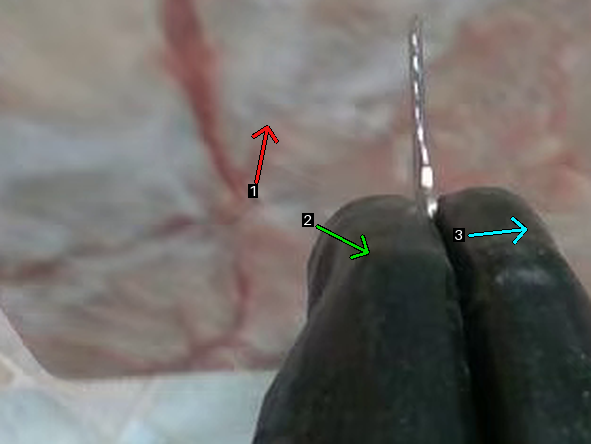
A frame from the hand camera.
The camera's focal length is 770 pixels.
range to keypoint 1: 39.4 cm
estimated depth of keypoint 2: 7.2 cm
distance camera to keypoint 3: 7.9 cm
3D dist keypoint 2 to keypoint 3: 1.9 cm
